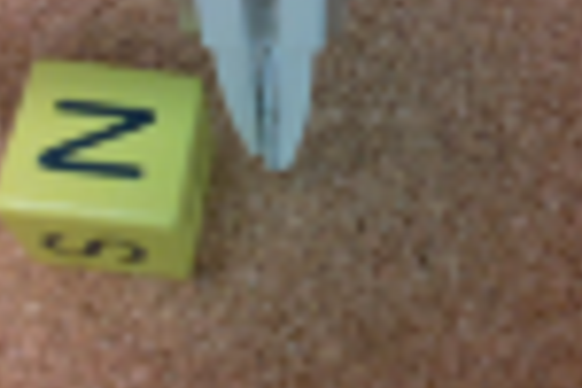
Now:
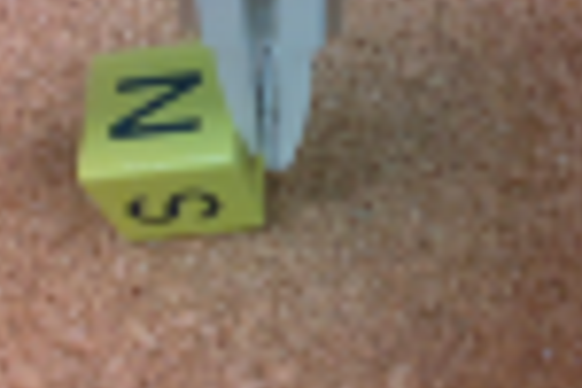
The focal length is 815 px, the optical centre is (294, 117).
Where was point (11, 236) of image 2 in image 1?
out of view
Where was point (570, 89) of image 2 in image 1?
out of view
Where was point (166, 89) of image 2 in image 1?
moved
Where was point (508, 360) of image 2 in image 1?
out of view
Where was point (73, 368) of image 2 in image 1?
out of view
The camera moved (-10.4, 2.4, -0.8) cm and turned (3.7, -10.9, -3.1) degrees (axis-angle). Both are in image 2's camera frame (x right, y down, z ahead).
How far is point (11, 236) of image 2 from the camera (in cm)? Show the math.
In image 1: out of view, so can't triangulate
Depth by eye ≈ 20.5 cm
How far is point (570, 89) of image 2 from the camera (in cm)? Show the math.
In image 1: out of view, so can't triangulate
Depth by eye ≈ 21.1 cm
